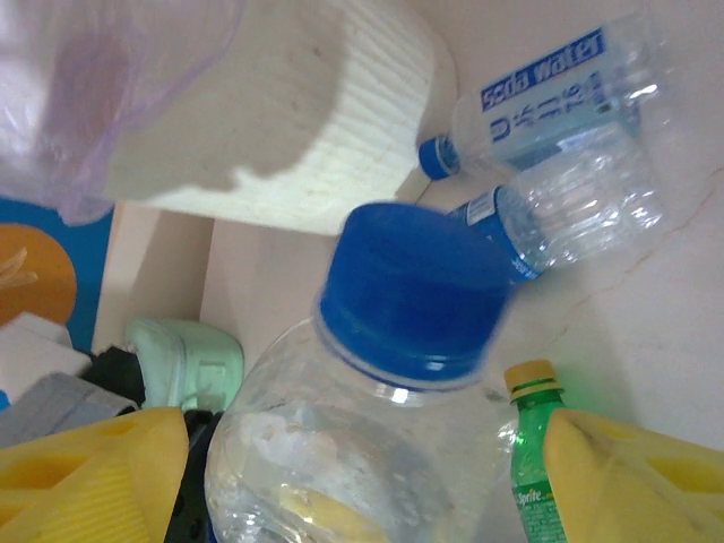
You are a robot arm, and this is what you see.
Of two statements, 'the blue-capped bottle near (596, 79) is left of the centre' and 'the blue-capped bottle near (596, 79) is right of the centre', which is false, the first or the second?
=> the first
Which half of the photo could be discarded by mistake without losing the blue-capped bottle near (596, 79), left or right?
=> left
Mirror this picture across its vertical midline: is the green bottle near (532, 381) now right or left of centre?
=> left
